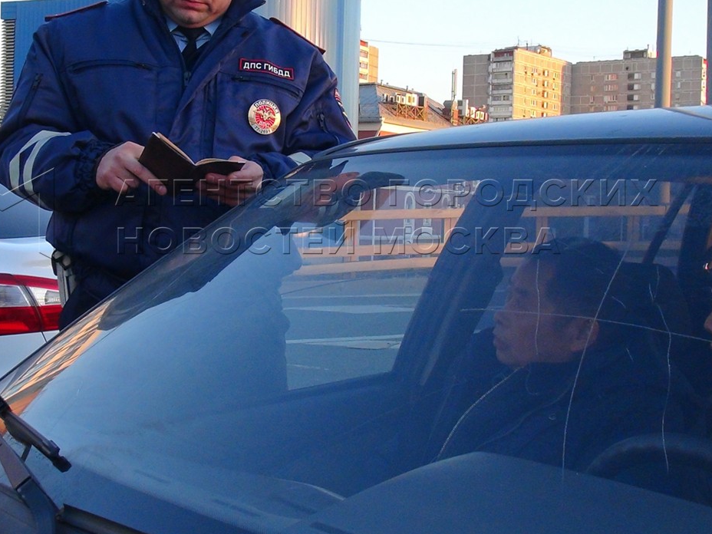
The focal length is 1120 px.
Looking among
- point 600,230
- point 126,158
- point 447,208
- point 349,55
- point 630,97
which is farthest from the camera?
point 349,55

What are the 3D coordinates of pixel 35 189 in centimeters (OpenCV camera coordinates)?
(-76, -18, 261)

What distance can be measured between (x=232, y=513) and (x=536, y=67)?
27.3 m

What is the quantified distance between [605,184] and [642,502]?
465 mm

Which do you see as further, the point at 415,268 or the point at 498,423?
the point at 415,268

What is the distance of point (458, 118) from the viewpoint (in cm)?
3263

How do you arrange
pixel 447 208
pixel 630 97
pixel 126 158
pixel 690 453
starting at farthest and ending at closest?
pixel 630 97
pixel 126 158
pixel 447 208
pixel 690 453

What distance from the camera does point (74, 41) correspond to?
2.75 metres

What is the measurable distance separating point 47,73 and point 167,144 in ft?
2.18

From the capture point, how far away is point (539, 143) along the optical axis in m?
1.67

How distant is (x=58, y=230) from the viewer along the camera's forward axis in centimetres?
280

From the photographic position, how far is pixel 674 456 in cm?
124

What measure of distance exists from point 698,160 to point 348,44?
27.7 m

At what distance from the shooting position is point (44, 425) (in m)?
1.64

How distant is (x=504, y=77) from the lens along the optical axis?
3404cm

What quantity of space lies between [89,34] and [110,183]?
0.50 m

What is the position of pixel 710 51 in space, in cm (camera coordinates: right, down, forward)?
(312, -191, 1005)

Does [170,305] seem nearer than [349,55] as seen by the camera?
Yes

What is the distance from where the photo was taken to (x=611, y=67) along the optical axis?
82.9 ft

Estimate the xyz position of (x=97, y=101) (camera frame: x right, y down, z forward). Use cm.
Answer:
(-64, -41, 274)

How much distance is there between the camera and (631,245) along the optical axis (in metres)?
1.44

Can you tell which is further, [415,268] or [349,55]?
[349,55]

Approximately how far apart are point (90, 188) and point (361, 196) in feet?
2.97
